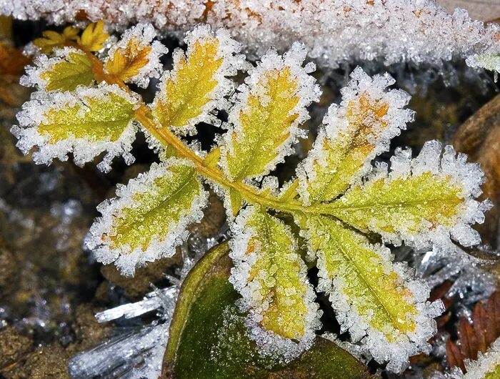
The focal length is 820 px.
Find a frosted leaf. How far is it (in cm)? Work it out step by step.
Pixel: (418, 199)
Endpoints: (332, 209), (481, 191)
Size in the image = sqrt((481 - 332)^2 + (209 - 191)^2) = 150 px
Real size: about 2.0 cm
Depth = focal length * real size / size in the image = 820 * 2.0 / 150 = 10.9 cm
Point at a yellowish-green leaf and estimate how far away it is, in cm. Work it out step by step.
Pixel: (371, 292)
Endpoints: (312, 218), (416, 348)
Size in the image = sqrt((416 - 312)^2 + (348 - 218)^2) = 166 px
Real size: about 2.2 cm
Depth = focal length * real size / size in the image = 820 * 2.2 / 166 = 10.9 cm
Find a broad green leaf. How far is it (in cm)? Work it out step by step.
Pixel: (228, 339)
Endpoints: (176, 309), (367, 377)
Size in the image = sqrt((367 - 176)^2 + (377 - 309)^2) = 203 px
Real size: about 2.8 cm
Depth = focal length * real size / size in the image = 820 * 2.8 / 203 = 11.3 cm
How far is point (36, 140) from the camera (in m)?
0.110
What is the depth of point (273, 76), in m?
0.108
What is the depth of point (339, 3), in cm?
12.1
